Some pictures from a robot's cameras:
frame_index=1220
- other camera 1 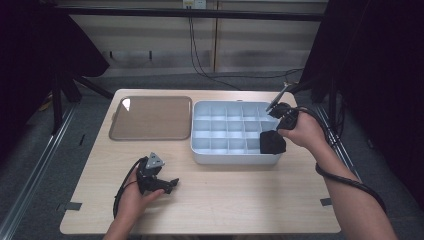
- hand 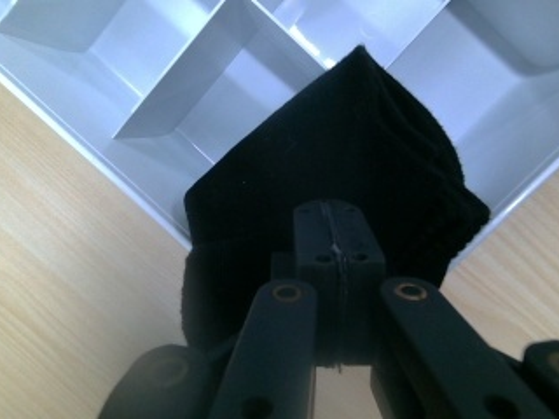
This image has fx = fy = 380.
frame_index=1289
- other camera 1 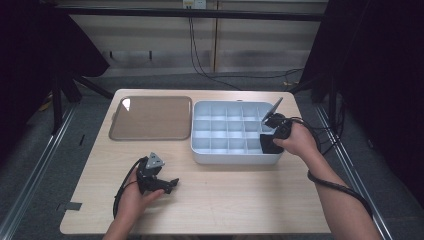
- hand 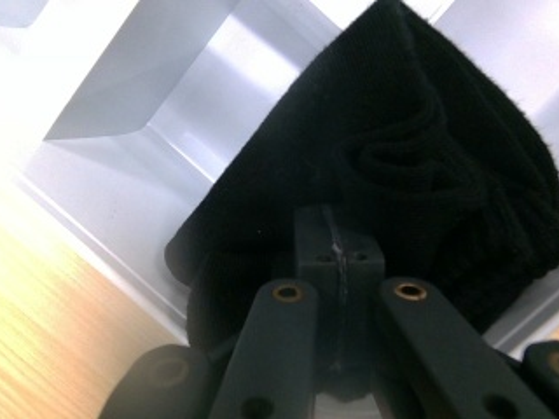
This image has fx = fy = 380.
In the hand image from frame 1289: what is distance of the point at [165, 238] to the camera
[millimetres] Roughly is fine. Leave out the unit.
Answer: 94
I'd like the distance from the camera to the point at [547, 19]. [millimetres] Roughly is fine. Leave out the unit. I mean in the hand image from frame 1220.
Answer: 152
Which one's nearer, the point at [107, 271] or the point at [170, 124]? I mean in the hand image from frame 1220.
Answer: point at [170, 124]
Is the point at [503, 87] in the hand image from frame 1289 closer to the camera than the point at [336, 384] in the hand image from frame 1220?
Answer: yes
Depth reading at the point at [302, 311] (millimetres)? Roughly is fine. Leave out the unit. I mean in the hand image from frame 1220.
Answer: 66
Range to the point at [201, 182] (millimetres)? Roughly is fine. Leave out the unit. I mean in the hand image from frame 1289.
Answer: 160
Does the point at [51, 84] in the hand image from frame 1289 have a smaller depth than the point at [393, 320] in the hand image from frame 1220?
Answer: no
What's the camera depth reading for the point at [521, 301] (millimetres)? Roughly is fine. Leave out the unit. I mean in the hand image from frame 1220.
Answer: 206
